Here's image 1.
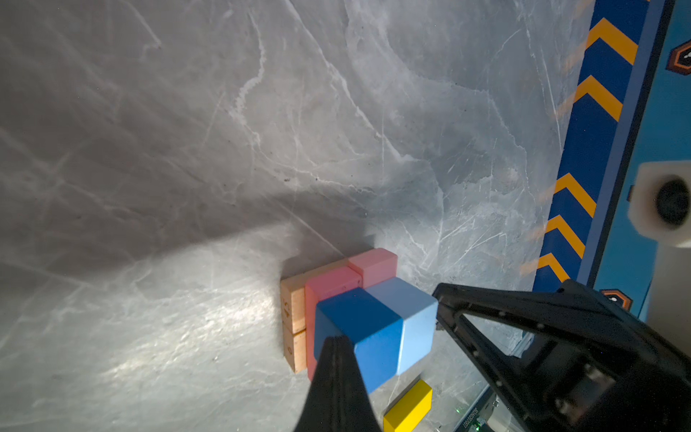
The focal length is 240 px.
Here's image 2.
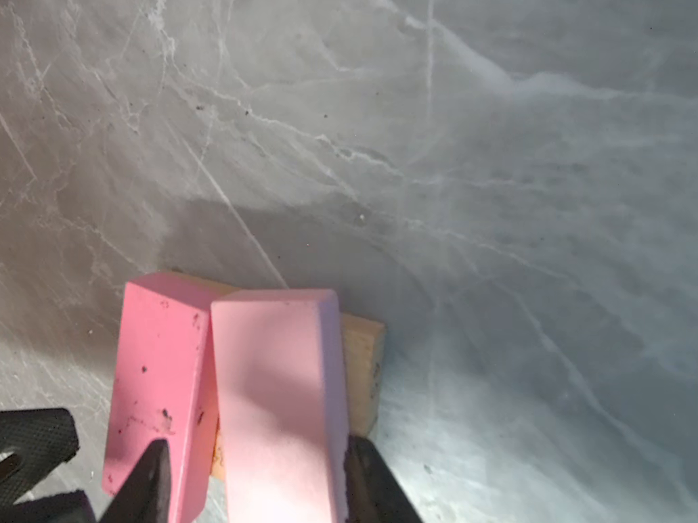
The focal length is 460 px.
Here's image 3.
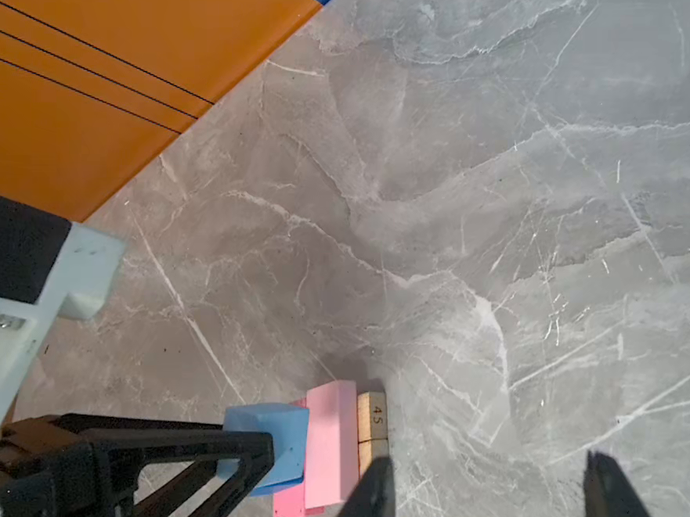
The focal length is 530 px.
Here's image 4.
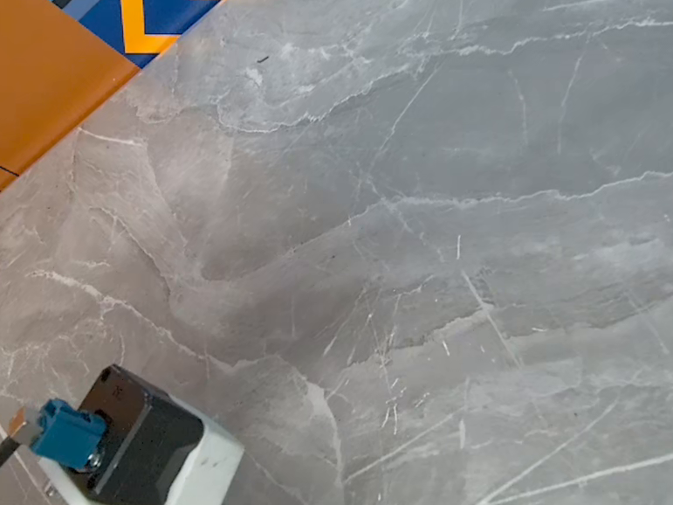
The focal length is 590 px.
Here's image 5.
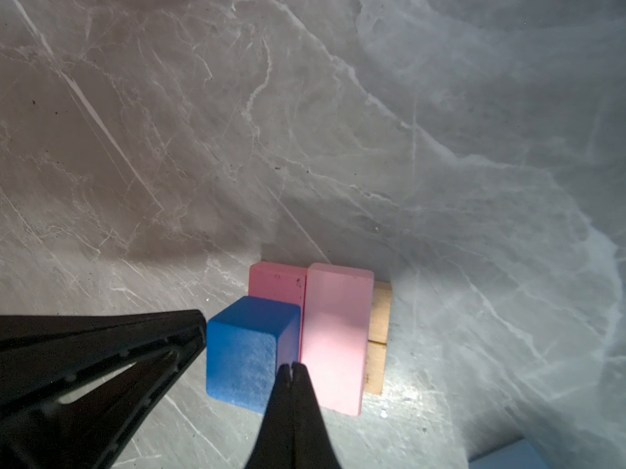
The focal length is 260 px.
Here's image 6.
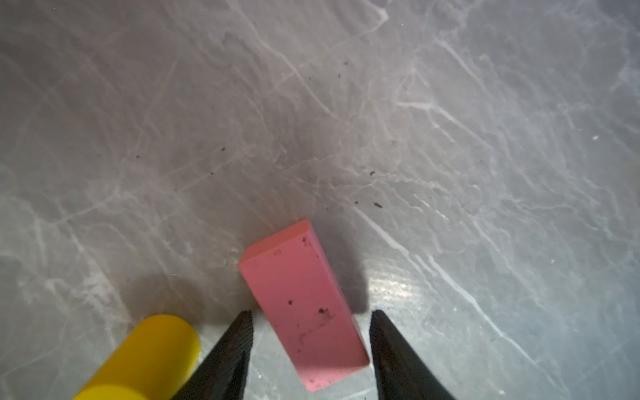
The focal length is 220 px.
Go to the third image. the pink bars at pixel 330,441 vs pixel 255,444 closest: Pixel 255,444
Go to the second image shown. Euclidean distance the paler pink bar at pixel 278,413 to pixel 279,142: 7.1 cm
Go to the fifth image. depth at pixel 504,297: 13.1 cm
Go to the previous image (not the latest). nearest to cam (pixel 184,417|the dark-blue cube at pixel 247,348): The dark-blue cube at pixel 247,348
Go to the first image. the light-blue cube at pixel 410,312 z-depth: 12.0 cm
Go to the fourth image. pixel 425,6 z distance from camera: 35.9 cm
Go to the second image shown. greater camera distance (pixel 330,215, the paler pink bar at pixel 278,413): Pixel 330,215
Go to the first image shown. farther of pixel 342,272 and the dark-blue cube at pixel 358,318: Pixel 342,272
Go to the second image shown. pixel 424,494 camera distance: 13.4 cm
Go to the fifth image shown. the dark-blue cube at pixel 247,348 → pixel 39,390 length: 6.0 cm
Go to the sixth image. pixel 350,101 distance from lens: 8.5 cm
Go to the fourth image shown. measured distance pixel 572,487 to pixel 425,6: 26.3 cm
